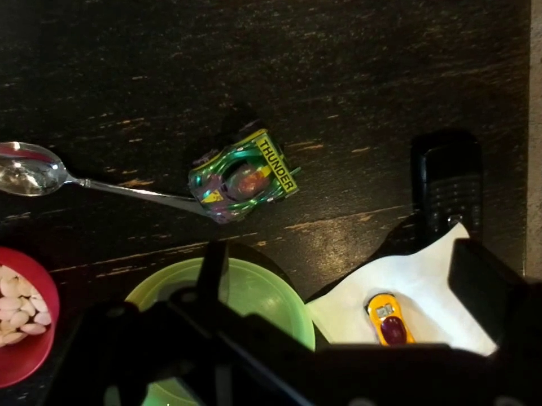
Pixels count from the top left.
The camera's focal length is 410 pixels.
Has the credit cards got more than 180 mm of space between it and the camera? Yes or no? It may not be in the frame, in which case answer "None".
None
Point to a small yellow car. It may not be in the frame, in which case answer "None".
(388, 318)
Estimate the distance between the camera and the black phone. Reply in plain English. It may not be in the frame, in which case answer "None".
In camera coordinates, the black phone has a depth of 353 mm.
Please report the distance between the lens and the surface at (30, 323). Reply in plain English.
From where the picture was taken, the surface at (30, 323) is about 363 mm away.
